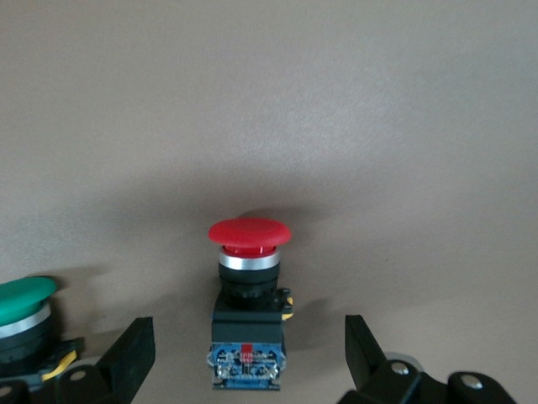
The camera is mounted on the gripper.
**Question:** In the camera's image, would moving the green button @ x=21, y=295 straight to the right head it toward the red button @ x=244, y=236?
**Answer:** Yes

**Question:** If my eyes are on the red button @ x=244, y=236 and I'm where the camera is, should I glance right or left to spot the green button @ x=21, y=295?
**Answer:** Left

